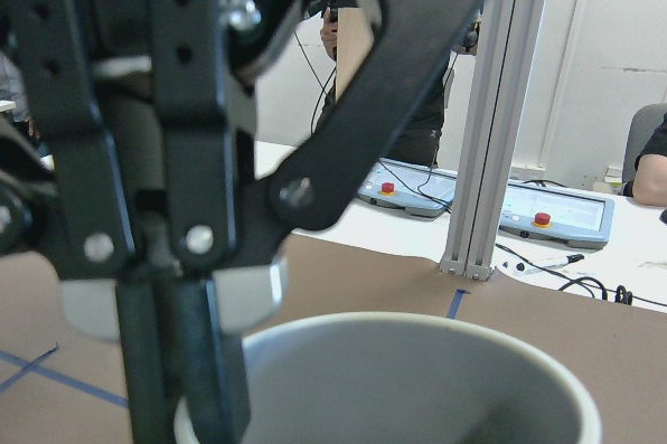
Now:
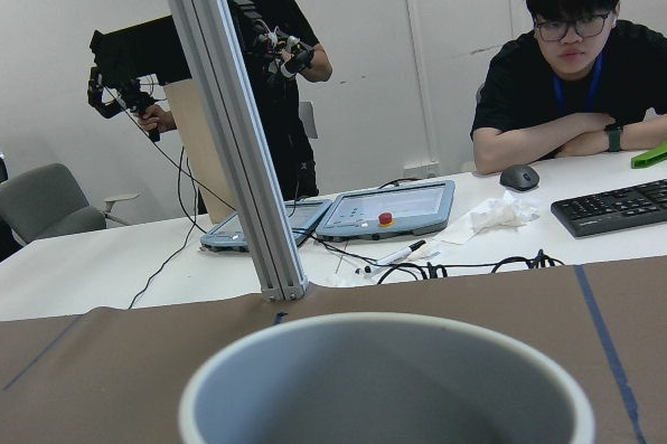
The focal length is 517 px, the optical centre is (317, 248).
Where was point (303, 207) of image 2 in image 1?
[438, 177]
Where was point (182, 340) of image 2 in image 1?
[349, 284]
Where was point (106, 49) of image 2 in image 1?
out of view
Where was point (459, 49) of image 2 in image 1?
[613, 62]
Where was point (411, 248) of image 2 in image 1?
[568, 259]
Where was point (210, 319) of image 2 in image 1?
[377, 271]
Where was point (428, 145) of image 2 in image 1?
[540, 150]
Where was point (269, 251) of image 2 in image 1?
[474, 222]
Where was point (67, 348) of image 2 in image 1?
hidden
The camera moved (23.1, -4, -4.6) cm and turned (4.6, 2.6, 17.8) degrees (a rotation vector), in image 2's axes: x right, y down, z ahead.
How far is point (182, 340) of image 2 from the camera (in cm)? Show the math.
In image 1: (349, 284)
Lens distortion: small
Without the rotation = (349, 284) rotated by (-4.6, -2.6, -17.8) degrees = (342, 317)
Disparity in x = 342 − 182 = 160 px
Pixels from centre = 342 − 317 = 25 px
Depth = (focal length × move right − pixels from centre × move ahead) ÷ disparity = (517 × 23.1 − 25 × (-4.6)) ÷ 160 = (11942.7 − (-115)) ÷ 160 = 12057.7 ÷ 160 = 75.4 cm
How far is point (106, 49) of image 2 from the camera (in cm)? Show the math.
In image 1: out of view, so can't triangulate
Depth by eye ≈ 129.9 cm
